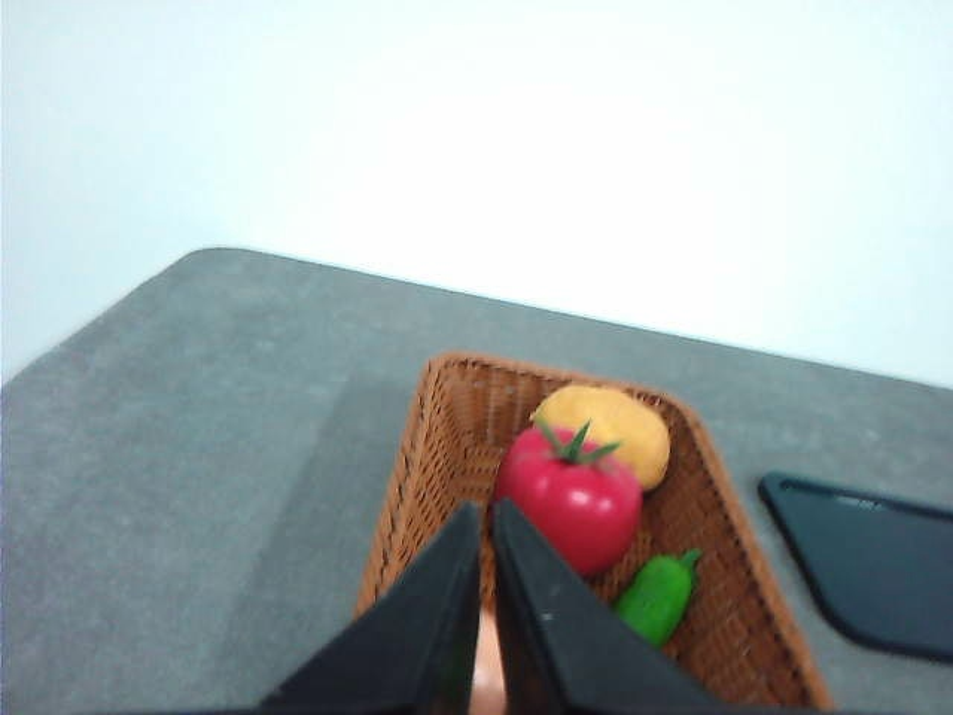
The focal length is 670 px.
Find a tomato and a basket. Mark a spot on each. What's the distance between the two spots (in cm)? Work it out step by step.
Tomato: pixel (563, 480), depth ≈ 34.6 cm
Basket: pixel (739, 641), depth ≈ 31.8 cm
Offset in the image plane ≈ 10.5 cm
Depth offset = 34.6 − 31.8 = 2.8 cm
Total distance = √(offset in the image plane² + depth offset²) = √(10.5² + 2.8²) = 10.9 cm
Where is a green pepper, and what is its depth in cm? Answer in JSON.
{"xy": [652, 604], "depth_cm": 33.3}
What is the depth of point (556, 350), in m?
0.681
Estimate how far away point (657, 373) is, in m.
0.683
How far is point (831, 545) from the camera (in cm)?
47.4
